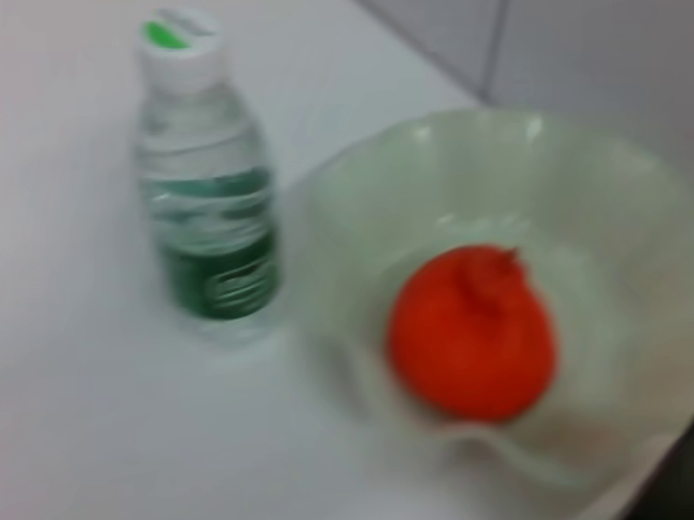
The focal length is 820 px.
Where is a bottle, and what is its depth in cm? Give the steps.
Position in the image: (200, 159)
Endpoints: (140, 189), (268, 160)
Size in pixels = √((268 - 140)² + (189 - 160)²) = 131 px
Physical size ≈ 5.4 cm
Distance from the camera = focal length × physical size / size in pixels = 820 × 5.4 / 131 = 33.8 cm
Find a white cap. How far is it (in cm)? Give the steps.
Position in the image: (182, 45)
Endpoints: (183, 8), (183, 93)
Size in pixels = 93 - 8 = 85 px
Physical size ≈ 3.1 cm
Distance from the camera = focal length × physical size / size in pixels = 820 × 3.1 / 85 = 29.9 cm
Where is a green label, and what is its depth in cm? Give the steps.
Position in the image: (227, 285)
Endpoints: (171, 286), (276, 271)
Size in pixels = √((276 - 171)² + (286 - 271)²) = 106 px
Physical size ≈ 5.0 cm
Distance from the camera = focal length × physical size / size in pixels = 820 × 5.0 / 106 = 38.7 cm
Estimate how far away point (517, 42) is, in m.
0.494
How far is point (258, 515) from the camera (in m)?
0.377
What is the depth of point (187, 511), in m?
0.377
